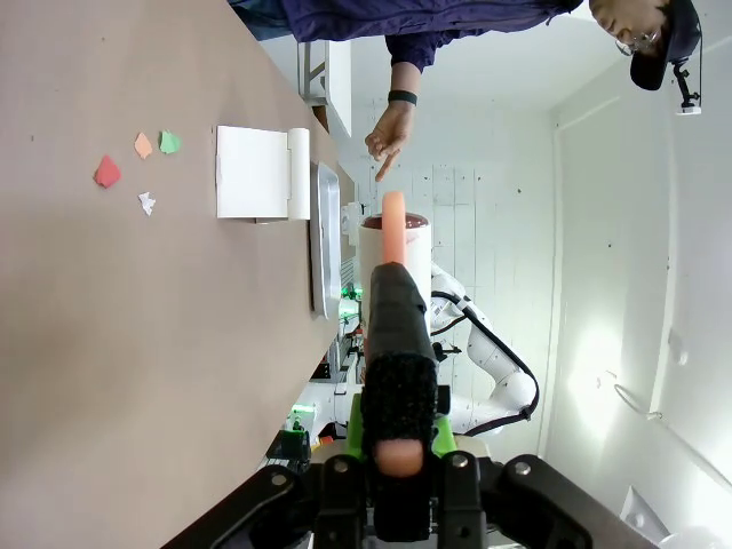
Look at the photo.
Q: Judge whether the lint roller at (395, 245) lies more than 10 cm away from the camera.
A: Yes.
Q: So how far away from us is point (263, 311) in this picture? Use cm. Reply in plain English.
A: The distance between the lens and point (263, 311) is 57.7 cm.
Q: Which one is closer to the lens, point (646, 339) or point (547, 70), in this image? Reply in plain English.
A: For point (646, 339) versus point (547, 70), closer to the camera is point (646, 339).
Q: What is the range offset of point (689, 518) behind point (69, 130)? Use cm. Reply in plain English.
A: Depth-wise, point (689, 518) exceeds point (69, 130) by 123.6 cm.
